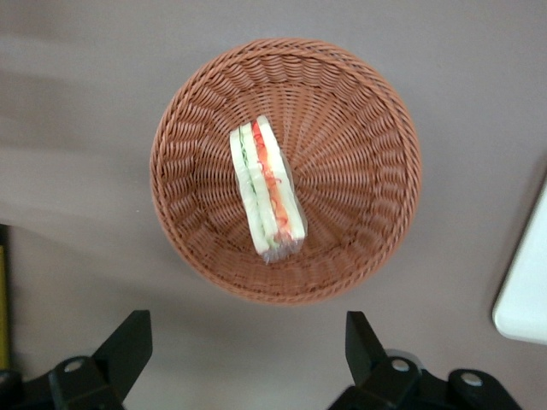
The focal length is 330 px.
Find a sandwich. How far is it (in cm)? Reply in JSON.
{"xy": [265, 192], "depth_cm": 31.7}
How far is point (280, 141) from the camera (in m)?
0.388
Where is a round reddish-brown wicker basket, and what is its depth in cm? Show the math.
Pixel: (359, 137)
Edges: (150, 171), (420, 171)
Apparent size = 420 - 150 = 270 px
Actual size ~ 29.0 cm
Distance = focal length * actual size / apparent size = 330 * 29.0 / 270 = 35.4 cm
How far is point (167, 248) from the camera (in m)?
0.441
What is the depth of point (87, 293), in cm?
46.1
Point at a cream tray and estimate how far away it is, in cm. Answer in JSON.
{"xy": [523, 295], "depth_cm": 44.5}
